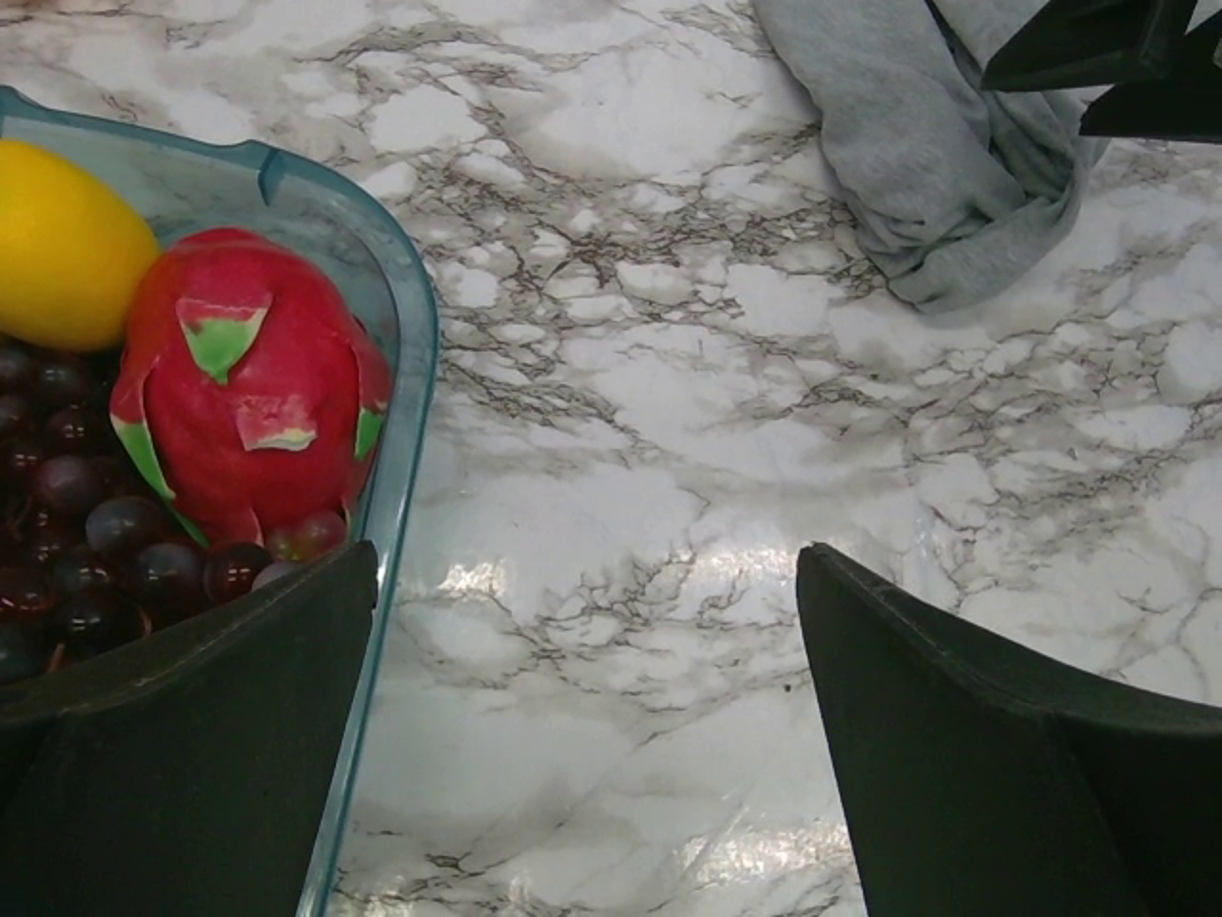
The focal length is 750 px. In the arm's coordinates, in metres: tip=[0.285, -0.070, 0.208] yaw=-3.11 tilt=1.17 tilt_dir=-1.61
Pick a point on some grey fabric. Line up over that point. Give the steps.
Grey fabric: pixel (961, 176)
Spot straight below the gripper: (528, 634)
Error right in the picture ≈ 0.195 m
Error up in the picture ≈ 0.211 m
Picture right, in the arm's axes = (cos(yaw), sin(yaw)) = (cos(-3.11), sin(-3.11)) = (-1.000, -0.032)
Picture up, in the arm's axes = (-sin(yaw), cos(yaw)) = (0.032, -1.000)
Move = error right × picture right + error up × picture up = 0.195 × (-1.000, -0.032) + 0.211 × (0.032, -1.000) = (-0.188, -0.217) m
New position = tip + move = (0.285, -0.070) + (-0.188, -0.217) = (0.097, -0.287) m
Distance to move = √((-0.188)² + (-0.217)²) = 0.287 m
Lined up already (within 0.02 m)? 0.287 ≥ 0.02, so no
